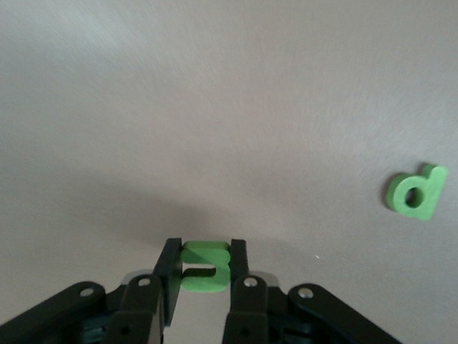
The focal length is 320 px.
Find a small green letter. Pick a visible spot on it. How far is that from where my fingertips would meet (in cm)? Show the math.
Where the fingertips would meet: pixel (205, 270), depth ≈ 16.4 cm
Small green letter: pixel (424, 188), depth ≈ 17.9 cm
Ahead = object depth - fingertip depth = 17.9 - 16.4 = 1.5 cm
Right of the fingertips ≈ 12.2 cm
Down from the fingertips ≈ -4.0 cm
Total distance = √(ahead² + right² + down²) = √(1.5² + 12.2² + (-4.0)²) = 12.9 cm
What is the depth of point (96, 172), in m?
0.190
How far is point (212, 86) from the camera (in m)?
0.183
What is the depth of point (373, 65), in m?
0.179
